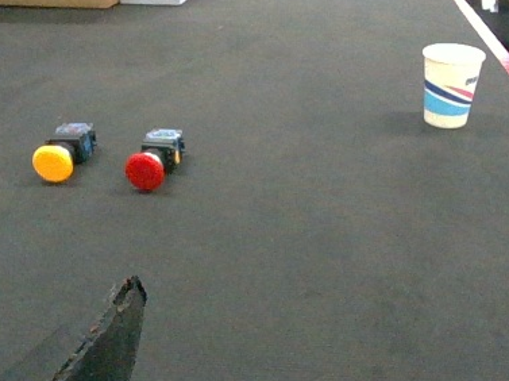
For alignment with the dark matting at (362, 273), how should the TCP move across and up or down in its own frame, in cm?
2.9 to the right / 22.0 down

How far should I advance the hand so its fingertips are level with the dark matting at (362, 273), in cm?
26.8

